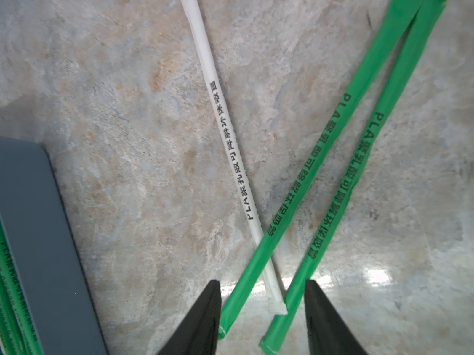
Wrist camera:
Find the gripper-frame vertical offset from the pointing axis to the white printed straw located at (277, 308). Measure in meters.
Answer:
Down 0.052 meters
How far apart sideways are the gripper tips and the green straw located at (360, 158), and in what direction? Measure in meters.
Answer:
Right 0.053 meters
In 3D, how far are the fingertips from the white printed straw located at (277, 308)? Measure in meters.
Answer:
0.058 meters
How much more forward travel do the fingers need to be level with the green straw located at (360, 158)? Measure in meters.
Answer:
0.045 meters
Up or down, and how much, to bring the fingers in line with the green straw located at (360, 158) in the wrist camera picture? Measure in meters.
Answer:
Up 0.046 meters
